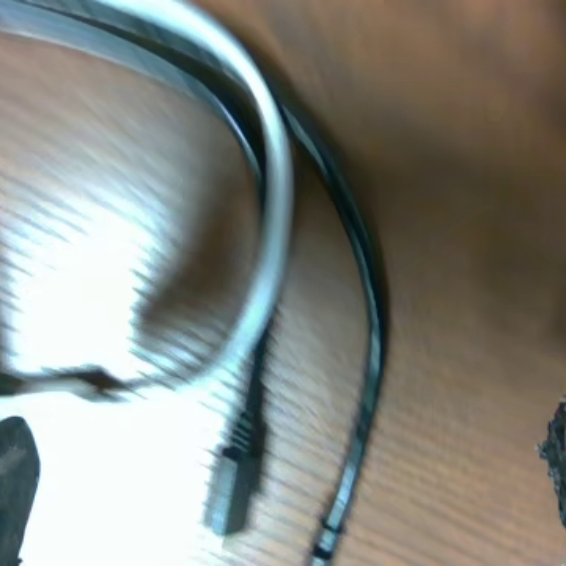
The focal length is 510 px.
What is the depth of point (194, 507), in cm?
13.4
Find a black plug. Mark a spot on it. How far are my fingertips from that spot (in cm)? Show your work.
Where the fingertips would meet: pixel (277, 468), depth ≈ 9.5 cm
Black plug: pixel (236, 481), depth ≈ 13.1 cm
Ahead = object depth - fingertip depth = 13.1 - 9.5 = 3.6 cm
Right of the fingertips ≈ -1.1 cm
Down from the fingertips ≈ 1.7 cm
Total distance = √(ahead² + right² + down²) = √(3.6² + (-1.1)² + 1.7²) = 4.1 cm
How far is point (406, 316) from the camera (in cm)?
11.6
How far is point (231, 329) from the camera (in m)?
0.120
